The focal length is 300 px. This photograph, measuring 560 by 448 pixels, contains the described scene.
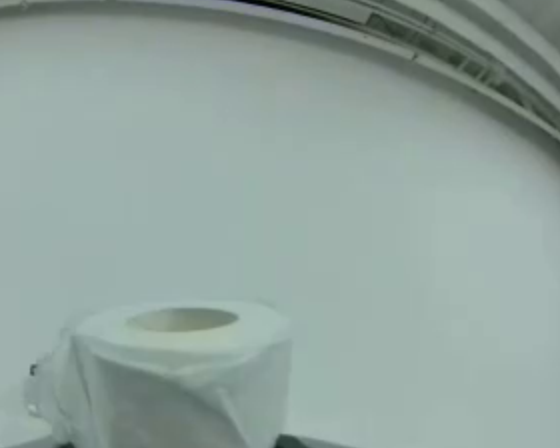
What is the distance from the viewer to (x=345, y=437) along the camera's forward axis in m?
0.68

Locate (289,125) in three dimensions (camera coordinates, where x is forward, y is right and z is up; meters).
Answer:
(1.058, 0.038, 0.335)

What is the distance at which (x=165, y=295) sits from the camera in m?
0.67

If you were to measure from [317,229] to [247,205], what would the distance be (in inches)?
8.44

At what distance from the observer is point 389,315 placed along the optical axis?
2.885 ft

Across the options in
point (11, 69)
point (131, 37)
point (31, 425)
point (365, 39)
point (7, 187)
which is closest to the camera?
point (31, 425)

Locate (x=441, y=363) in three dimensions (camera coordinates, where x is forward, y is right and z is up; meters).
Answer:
(0.886, 0.526, -0.402)

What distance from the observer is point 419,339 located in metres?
0.89

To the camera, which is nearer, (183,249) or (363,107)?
(183,249)

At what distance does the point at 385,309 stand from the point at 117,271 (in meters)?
0.75

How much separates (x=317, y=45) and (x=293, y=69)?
0.27 meters

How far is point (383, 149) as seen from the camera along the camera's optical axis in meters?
1.18

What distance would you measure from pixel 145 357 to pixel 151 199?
2.537ft

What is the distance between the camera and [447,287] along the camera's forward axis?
1.02 m

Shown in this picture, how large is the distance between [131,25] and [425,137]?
50.79 inches

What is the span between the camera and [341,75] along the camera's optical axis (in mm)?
1310

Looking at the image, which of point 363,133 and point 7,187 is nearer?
point 7,187

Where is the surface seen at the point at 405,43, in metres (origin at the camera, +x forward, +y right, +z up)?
(1.464, 0.644, 0.885)

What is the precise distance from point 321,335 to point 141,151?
71.8cm

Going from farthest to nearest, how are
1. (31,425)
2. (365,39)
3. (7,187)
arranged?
(365,39) → (7,187) → (31,425)

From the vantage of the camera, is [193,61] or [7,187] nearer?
[7,187]

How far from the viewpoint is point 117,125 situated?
83.3cm

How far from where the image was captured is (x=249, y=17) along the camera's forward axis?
4.312ft
